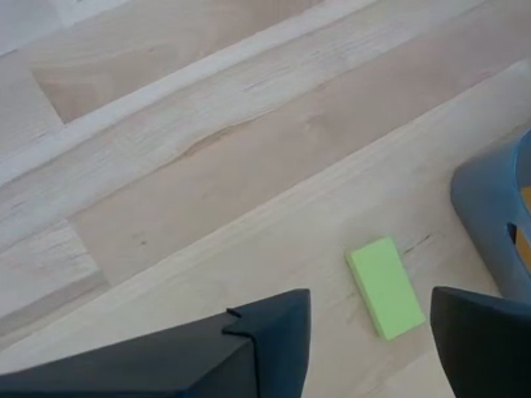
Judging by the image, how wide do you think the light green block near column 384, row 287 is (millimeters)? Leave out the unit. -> 32
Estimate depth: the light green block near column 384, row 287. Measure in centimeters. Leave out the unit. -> 26.5
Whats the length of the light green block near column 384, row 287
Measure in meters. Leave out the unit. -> 0.061
